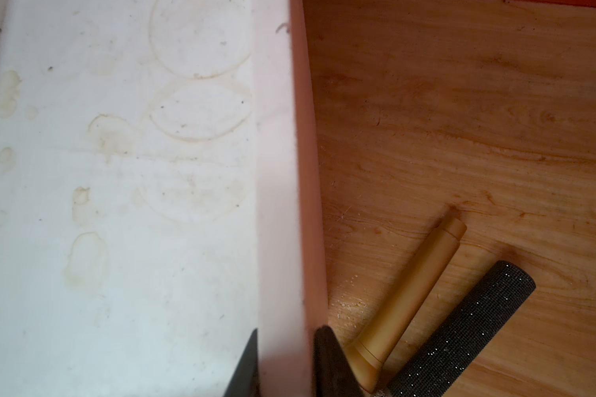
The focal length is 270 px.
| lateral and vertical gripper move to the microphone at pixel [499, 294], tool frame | 213 millimeters to the right and 124 millimeters down. |
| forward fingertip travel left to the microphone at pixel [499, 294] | 142 millimeters. |
